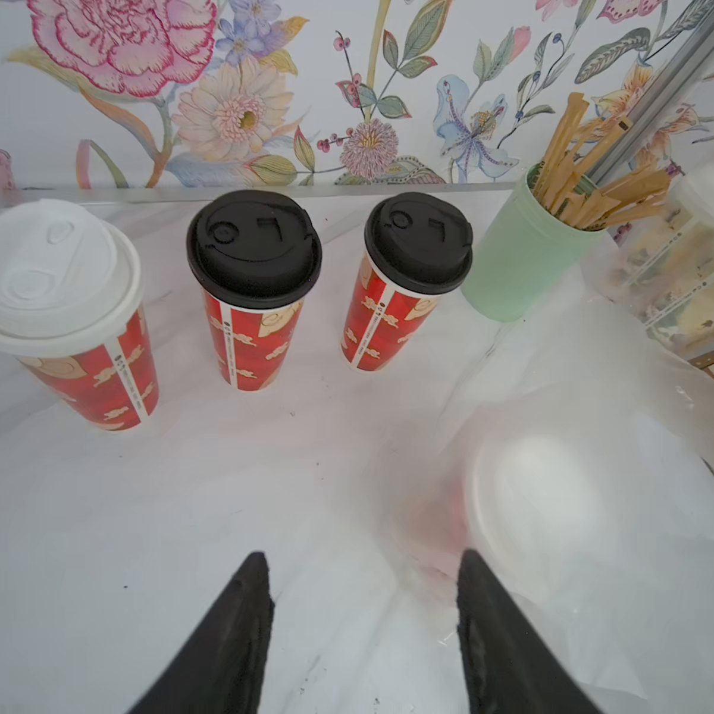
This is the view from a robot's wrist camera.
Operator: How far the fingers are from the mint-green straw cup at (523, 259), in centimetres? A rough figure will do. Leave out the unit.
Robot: 41
